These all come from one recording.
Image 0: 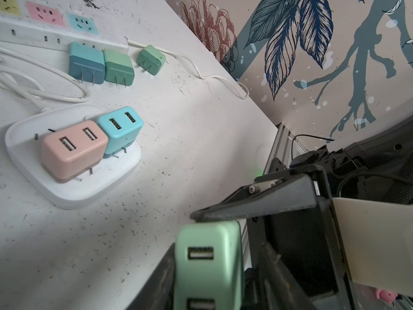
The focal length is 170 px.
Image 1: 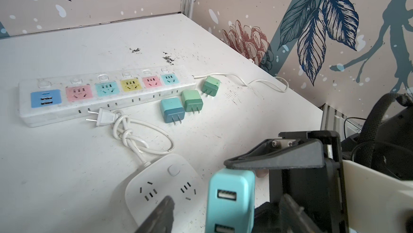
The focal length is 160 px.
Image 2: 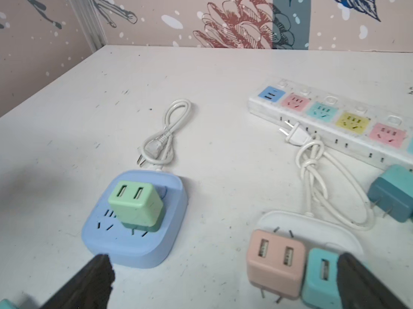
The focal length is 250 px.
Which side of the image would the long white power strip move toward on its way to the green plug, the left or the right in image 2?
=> Left.
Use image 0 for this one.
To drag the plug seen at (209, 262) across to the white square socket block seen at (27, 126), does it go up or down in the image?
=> Up.
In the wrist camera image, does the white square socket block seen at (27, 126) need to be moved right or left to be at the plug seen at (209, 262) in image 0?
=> Right.
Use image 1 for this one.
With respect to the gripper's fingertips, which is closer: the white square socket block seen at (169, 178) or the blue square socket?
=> The white square socket block.
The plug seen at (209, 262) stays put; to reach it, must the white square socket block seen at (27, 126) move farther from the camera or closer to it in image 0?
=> Closer.
